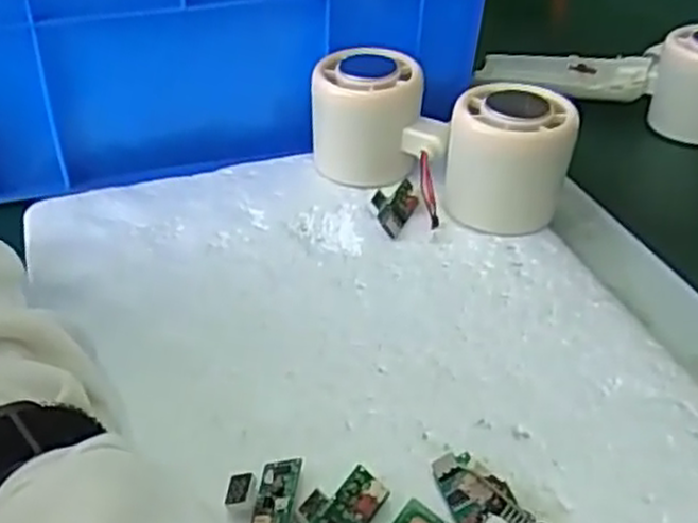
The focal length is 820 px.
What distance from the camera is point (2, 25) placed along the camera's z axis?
38.2 centimetres

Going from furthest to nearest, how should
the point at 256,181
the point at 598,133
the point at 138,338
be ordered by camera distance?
the point at 598,133
the point at 256,181
the point at 138,338

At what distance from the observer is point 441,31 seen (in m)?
0.454

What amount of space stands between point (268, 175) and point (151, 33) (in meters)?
0.096

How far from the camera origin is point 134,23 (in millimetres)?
401

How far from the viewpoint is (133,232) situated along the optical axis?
15.94 inches

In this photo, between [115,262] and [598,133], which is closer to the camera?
[115,262]

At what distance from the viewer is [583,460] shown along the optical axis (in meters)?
0.295

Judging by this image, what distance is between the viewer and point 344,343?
1.115ft

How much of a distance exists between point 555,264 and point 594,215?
6.6 cm

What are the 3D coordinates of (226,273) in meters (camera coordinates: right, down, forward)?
(-0.058, 0.006, 0.381)

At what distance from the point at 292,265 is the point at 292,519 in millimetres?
146

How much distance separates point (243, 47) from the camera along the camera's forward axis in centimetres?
42.1

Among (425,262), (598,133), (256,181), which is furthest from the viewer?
(598,133)

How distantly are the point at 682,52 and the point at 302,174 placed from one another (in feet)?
0.763

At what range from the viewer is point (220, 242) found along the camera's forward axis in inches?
15.62

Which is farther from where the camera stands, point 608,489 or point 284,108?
point 284,108

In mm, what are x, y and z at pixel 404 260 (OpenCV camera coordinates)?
(25, 0, 389)

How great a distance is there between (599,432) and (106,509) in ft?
0.623

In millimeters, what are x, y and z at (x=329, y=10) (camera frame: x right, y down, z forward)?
(-11, -128, 423)

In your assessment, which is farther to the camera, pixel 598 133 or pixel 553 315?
pixel 598 133

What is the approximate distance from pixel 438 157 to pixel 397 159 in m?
0.025

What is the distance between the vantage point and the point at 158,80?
0.432 m
